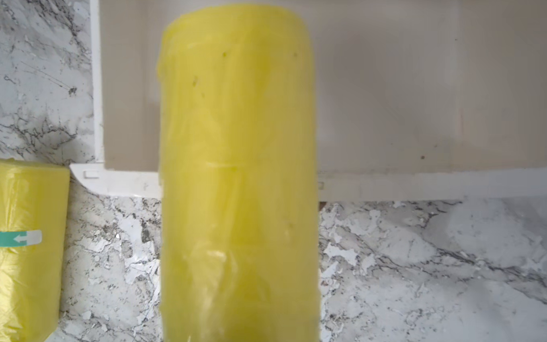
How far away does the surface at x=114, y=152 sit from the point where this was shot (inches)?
about 5.6 inches
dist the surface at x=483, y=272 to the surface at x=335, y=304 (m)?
about 0.118 meters
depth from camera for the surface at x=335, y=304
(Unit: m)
about 0.226 meters
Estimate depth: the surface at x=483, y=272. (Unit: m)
about 0.237 meters
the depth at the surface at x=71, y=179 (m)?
about 0.206 meters
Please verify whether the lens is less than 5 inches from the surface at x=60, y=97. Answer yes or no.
no
